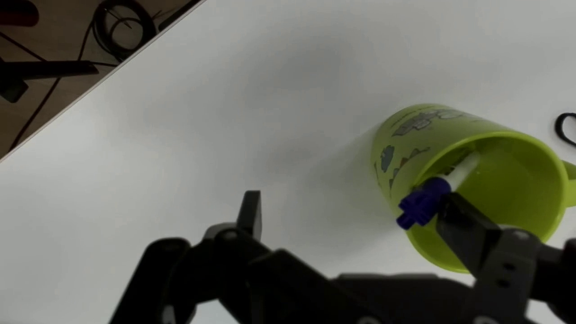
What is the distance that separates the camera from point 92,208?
11.49 inches

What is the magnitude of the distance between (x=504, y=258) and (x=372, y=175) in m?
0.181

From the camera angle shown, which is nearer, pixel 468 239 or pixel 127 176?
pixel 468 239

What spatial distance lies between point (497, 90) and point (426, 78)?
55 millimetres

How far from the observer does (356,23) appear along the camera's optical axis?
0.238 metres

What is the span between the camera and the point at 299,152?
0.270 metres

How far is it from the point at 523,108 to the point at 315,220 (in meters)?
0.186

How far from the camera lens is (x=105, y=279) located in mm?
317

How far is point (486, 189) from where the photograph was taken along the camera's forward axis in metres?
0.235

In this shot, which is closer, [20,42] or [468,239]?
[468,239]

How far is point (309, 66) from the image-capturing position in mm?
249

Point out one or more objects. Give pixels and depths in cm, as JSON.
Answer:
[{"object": "marker", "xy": [425, 200], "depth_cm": 15.8}]

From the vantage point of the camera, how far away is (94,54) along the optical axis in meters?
0.963

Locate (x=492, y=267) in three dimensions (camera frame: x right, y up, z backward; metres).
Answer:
(0.056, -0.029, -0.091)

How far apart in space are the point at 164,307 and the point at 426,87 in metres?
0.235

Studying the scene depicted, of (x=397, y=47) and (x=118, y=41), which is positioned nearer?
(x=397, y=47)

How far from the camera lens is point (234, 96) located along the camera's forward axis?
0.257 meters

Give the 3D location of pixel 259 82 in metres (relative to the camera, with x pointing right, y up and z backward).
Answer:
(-0.024, 0.063, -0.253)
